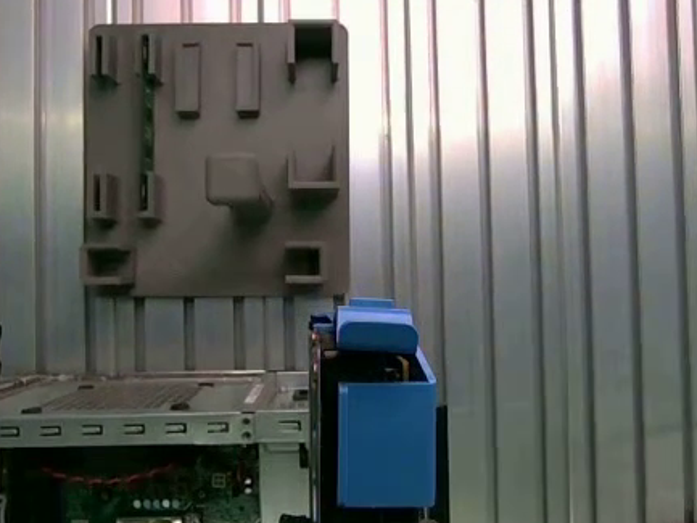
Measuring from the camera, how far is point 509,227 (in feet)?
1.696

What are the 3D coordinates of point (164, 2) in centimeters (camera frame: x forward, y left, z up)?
(51.2, 14.9, 21.0)

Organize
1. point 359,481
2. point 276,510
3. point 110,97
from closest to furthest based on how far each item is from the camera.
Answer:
point 359,481 → point 276,510 → point 110,97

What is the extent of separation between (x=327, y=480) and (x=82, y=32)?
1.609 feet

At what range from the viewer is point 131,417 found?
0.327 m

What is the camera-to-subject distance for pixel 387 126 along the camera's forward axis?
516 millimetres

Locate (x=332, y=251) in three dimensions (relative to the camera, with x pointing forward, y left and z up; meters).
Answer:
(0.503, 0.013, 0.007)

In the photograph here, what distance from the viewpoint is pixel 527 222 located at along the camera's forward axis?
0.518 metres

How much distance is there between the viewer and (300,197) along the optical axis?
1.646ft

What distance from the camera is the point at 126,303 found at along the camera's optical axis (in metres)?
0.498

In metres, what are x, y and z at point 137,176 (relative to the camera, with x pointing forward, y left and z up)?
(0.494, 0.165, 0.067)

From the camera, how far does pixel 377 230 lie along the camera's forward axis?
20.12 inches

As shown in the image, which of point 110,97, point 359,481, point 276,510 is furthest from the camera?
point 110,97

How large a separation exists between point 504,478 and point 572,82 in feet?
1.064

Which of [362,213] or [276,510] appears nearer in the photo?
[276,510]

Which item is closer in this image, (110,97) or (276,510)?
(276,510)

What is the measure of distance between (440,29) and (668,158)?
21.4 centimetres

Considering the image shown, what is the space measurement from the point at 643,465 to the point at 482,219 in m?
0.236

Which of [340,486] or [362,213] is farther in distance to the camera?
[362,213]

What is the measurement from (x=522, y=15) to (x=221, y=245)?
12.13 inches

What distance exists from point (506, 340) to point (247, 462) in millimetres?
224

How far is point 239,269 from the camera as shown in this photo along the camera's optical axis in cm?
49.8

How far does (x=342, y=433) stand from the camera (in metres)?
0.122
